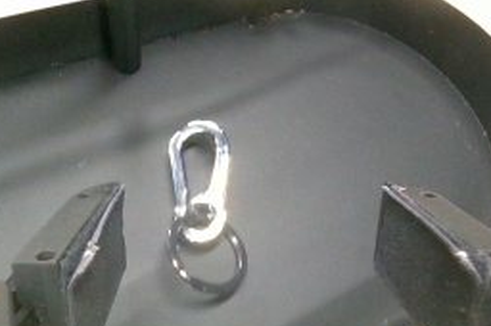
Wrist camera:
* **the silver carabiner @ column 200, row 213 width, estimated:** 2.0 centimeters.
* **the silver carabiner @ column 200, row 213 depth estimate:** 15.4 centimeters.
